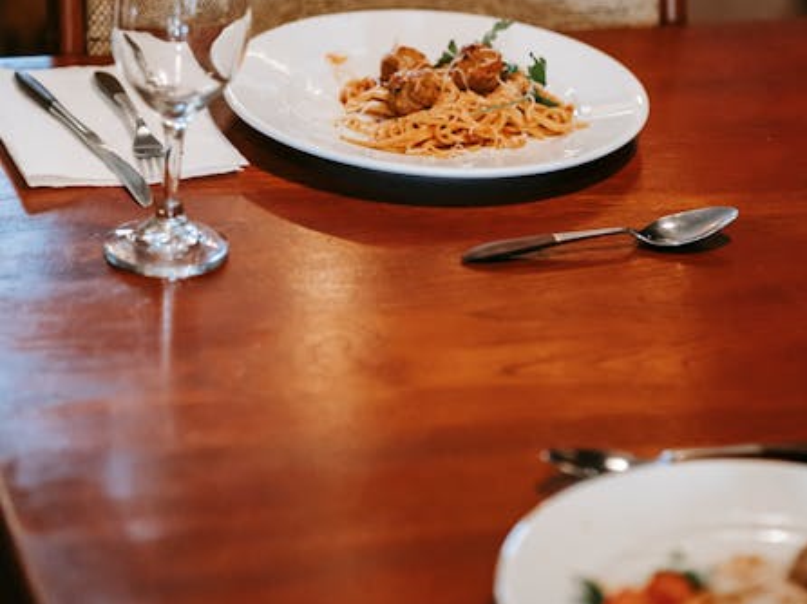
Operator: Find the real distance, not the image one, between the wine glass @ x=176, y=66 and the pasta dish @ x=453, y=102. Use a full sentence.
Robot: The segment joining the wine glass @ x=176, y=66 and the pasta dish @ x=453, y=102 has a length of 0.24 m.
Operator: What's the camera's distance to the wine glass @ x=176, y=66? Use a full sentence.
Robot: The camera sees the wine glass @ x=176, y=66 at a depth of 1.69 m.
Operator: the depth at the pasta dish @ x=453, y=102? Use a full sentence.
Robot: The pasta dish @ x=453, y=102 sits 1.87 m from the camera.
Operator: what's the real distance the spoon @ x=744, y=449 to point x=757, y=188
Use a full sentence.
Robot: In the real scene, the spoon @ x=744, y=449 and point x=757, y=188 are separated by 0.34 m, point to point.
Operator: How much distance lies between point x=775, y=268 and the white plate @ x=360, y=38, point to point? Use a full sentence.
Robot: The 3D distance between point x=775, y=268 and the white plate @ x=360, y=38 comes to 0.38 m.
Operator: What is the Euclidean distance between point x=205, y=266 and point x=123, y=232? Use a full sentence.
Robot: Going straight from point x=205, y=266 to point x=123, y=232 covers 0.06 m.
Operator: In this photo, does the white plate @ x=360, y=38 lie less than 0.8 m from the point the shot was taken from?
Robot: nope
